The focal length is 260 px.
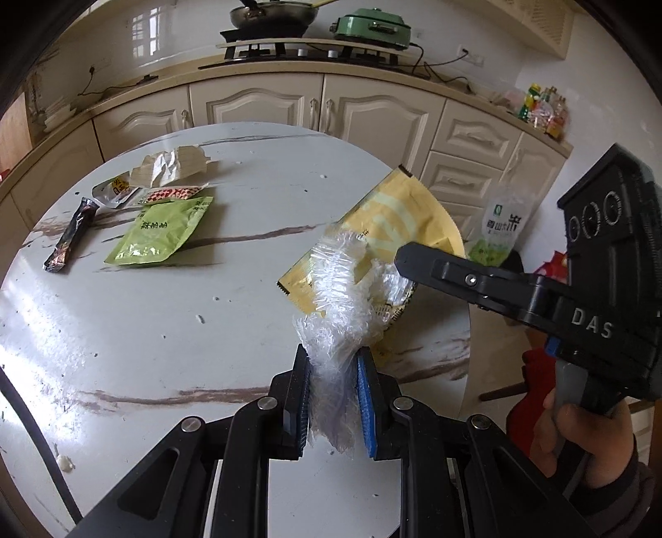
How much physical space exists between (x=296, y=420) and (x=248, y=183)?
0.260 meters

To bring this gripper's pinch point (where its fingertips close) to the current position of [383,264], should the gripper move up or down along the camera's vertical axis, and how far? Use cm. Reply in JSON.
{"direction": "up", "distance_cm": 4.3}

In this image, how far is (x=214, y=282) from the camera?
0.183 meters

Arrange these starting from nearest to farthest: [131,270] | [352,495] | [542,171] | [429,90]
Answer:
[352,495] < [131,270] < [429,90] < [542,171]

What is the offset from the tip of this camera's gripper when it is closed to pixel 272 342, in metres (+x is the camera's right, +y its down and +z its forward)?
(-0.039, 0.005, 0.029)

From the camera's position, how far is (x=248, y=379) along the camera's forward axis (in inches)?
5.64

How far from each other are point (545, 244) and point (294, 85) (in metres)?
1.354

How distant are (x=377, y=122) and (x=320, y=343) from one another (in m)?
0.818

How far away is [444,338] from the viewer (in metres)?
0.182

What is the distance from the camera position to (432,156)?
82.2 cm

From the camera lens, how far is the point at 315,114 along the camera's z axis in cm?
69.1

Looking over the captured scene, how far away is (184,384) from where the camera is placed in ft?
0.440

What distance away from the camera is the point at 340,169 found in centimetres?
30.3

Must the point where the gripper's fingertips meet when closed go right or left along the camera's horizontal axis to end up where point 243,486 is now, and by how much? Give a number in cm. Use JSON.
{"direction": "left", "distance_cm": 2.0}

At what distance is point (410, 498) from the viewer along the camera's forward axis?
1.62 inches

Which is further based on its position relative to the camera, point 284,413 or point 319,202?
point 319,202

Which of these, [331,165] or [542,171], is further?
[542,171]

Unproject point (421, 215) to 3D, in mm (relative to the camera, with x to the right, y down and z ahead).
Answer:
(49, -36, 142)

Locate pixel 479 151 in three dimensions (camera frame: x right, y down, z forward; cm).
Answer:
(54.0, -47.8, 79.4)

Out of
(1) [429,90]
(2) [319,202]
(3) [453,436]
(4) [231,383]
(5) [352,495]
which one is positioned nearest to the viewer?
(3) [453,436]

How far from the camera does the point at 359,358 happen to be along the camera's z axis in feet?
0.356

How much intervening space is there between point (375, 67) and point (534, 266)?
4.118 ft

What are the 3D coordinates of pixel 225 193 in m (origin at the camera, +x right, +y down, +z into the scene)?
(-0.117, -0.091, 0.252)

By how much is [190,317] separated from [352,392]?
124mm

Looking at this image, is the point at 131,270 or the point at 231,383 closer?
the point at 231,383

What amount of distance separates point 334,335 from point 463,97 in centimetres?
90.7

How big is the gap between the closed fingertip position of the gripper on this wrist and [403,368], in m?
0.062
